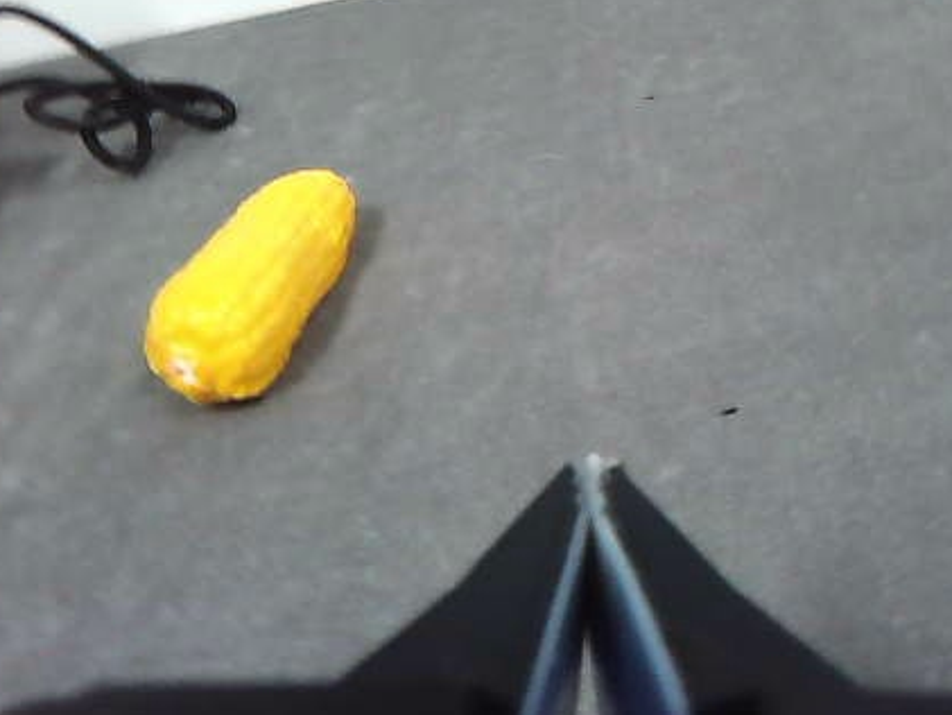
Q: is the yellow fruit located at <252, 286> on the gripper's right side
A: no
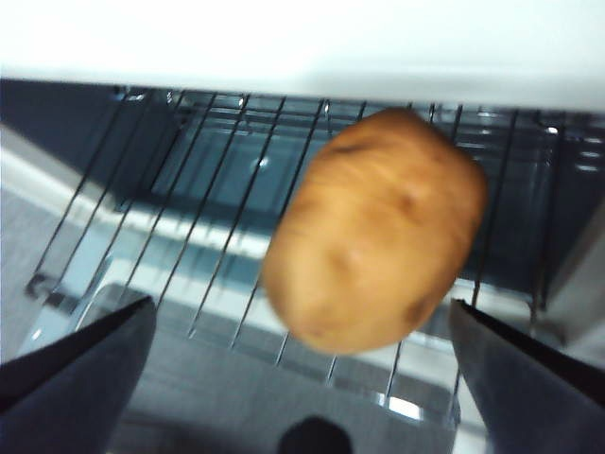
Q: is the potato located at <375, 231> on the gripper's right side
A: yes
